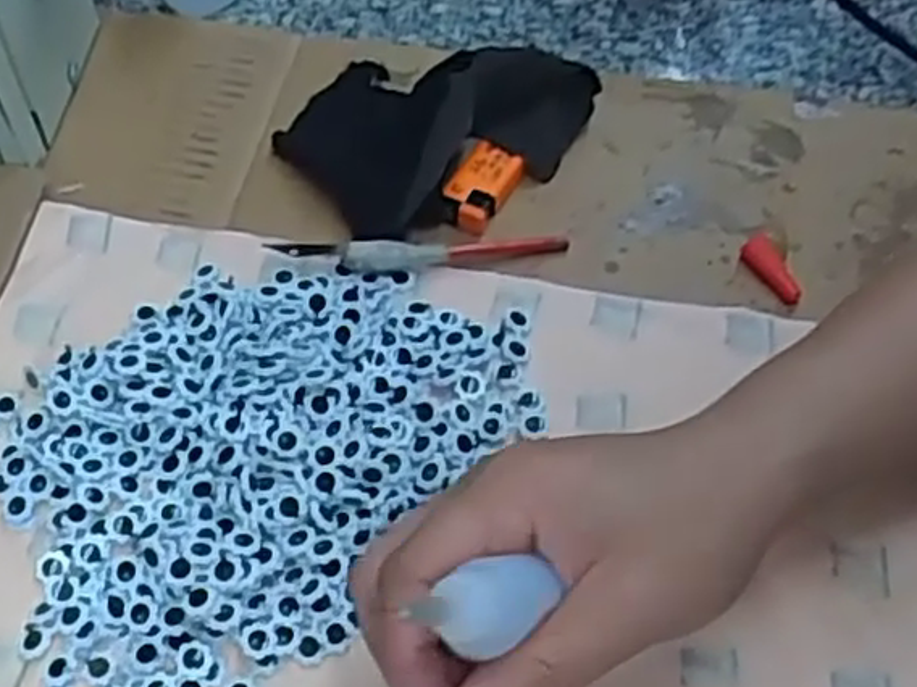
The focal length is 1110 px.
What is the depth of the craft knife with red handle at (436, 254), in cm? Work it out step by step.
Edge pixels: (279, 254), (570, 246)
Real size ≈ 11.7 cm
Apparent size = √((570 − 279)² + (254 − 246)²) = 291 px
Depth = focal length × real size / apparent size = 1110 × 11.7 / 291 = 44.6 cm
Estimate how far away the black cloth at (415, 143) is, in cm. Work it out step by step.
Edge pixels: (271, 145), (594, 110)
Real size ≈ 13.8 cm
Apparent size = √((594 − 271)² + (145 − 110)²) = 325 px
Depth = focal length × real size / apparent size = 1110 × 13.8 / 325 = 47.1 cm
